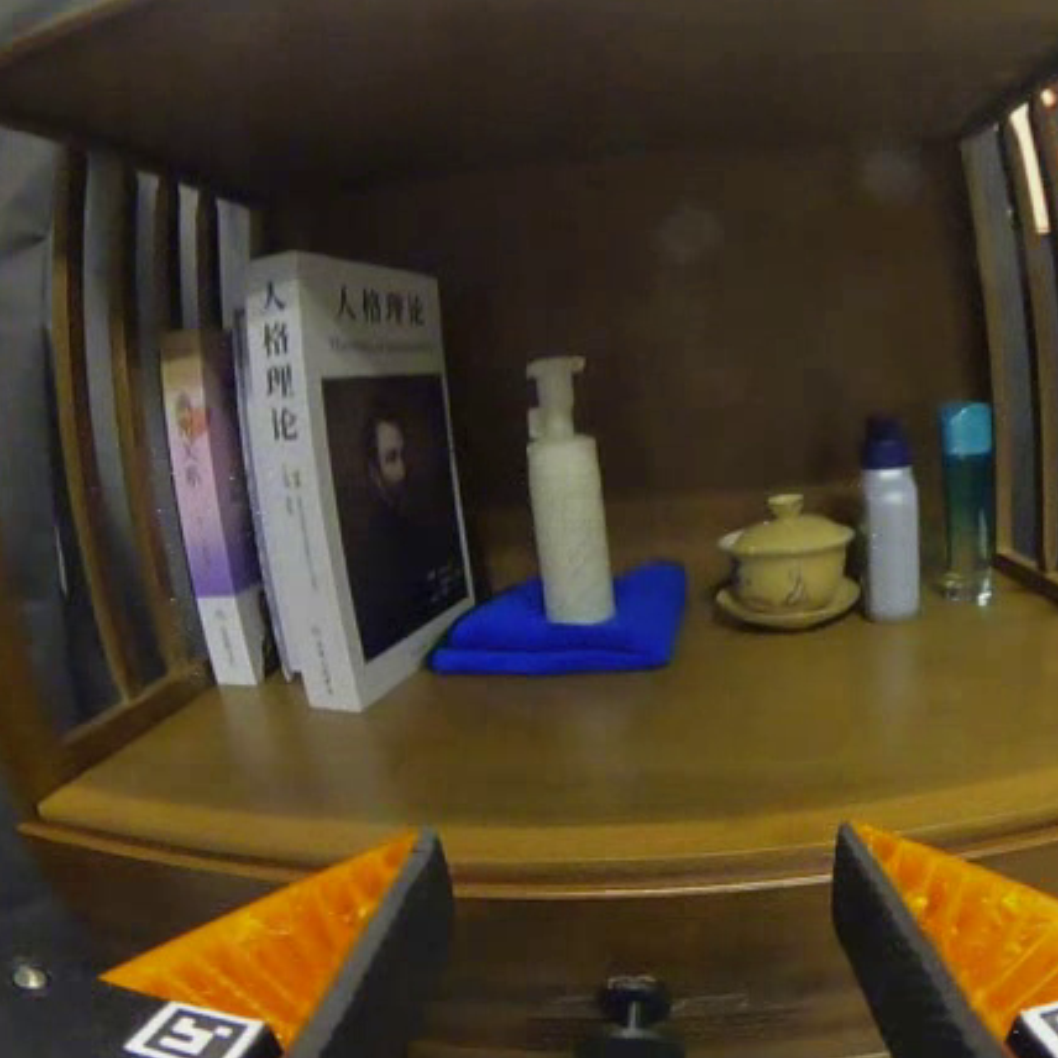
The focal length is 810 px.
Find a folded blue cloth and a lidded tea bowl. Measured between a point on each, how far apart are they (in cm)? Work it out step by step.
Folded blue cloth: at (552, 648), depth ≈ 43.8 cm
Lidded tea bowl: at (784, 559), depth ≈ 45.6 cm
Offset across the image ≈ 14.2 cm
Depth offset = 45.6 - 43.8 = 1.8 cm
Straight-line distance = √(offset across the image² + depth offset²) = √(14.2² + 1.8²) = 14.3 cm
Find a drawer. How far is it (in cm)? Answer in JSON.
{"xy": [646, 950], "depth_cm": 23.8}
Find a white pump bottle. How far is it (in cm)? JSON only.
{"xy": [569, 503], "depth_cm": 48.2}
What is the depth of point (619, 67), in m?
0.376
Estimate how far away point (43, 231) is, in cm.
76.0
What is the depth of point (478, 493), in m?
0.593
